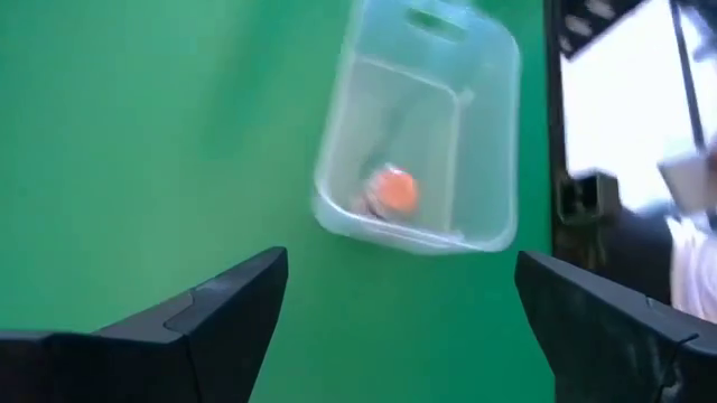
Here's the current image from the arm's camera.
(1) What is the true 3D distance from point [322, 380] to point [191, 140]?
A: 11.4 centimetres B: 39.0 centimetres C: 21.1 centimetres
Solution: C
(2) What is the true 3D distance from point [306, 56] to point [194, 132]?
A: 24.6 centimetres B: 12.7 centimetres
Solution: B
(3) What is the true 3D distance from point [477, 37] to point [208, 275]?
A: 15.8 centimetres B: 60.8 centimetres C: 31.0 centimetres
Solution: C
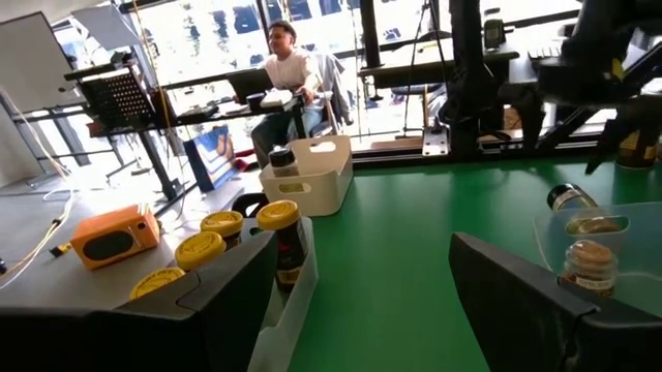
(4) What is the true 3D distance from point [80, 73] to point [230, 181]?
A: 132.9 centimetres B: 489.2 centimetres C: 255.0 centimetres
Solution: A
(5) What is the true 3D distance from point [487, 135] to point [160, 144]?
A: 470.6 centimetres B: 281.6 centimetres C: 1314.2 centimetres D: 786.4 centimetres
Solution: B
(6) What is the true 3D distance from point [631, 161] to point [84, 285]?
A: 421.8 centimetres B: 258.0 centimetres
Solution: B
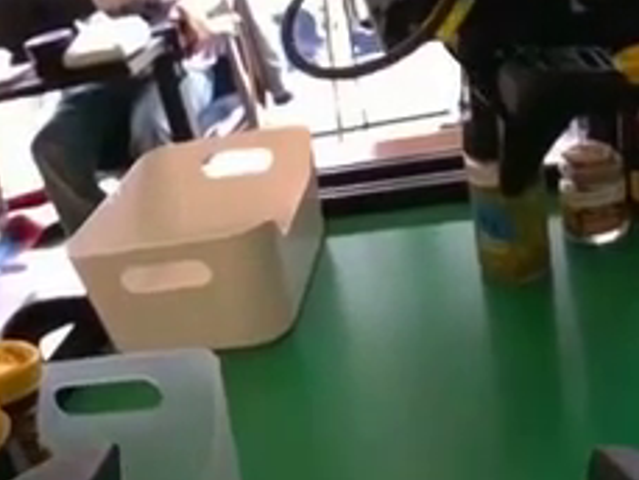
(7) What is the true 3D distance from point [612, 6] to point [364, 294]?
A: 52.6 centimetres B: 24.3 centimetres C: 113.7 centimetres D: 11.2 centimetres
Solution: B
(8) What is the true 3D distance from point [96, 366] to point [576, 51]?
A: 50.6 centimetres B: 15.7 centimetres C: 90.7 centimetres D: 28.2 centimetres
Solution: D
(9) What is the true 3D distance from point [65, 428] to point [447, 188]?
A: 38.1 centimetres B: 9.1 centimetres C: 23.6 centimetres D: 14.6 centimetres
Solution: A
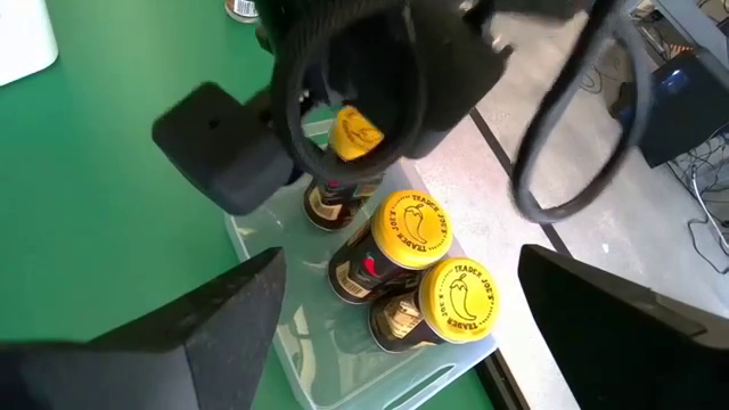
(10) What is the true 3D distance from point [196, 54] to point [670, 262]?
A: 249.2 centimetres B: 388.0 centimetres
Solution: A
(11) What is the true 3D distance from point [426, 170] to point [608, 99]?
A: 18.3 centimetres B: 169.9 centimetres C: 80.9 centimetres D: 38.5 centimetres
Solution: B
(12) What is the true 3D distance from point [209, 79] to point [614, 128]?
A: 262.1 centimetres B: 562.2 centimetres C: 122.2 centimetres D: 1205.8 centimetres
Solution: A
